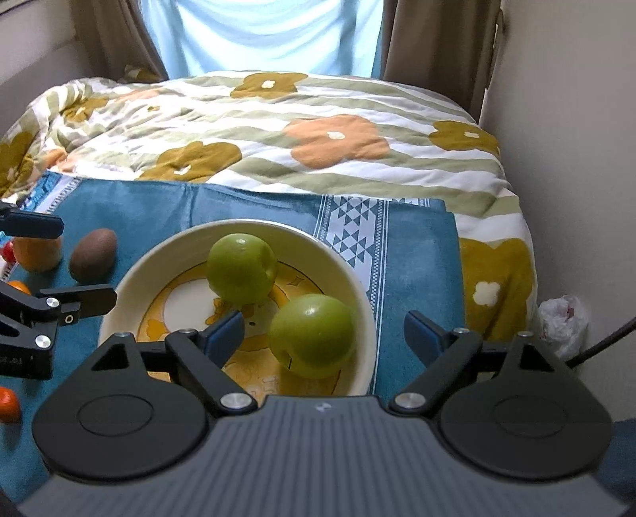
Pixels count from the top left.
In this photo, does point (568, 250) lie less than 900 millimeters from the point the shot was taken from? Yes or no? yes
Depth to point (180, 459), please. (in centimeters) about 3.7 centimeters
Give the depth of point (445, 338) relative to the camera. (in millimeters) about 97 millimeters
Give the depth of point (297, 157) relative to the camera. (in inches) about 26.9 inches
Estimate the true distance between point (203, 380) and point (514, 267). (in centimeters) about 53.5 centimeters
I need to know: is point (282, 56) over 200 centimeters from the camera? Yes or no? no
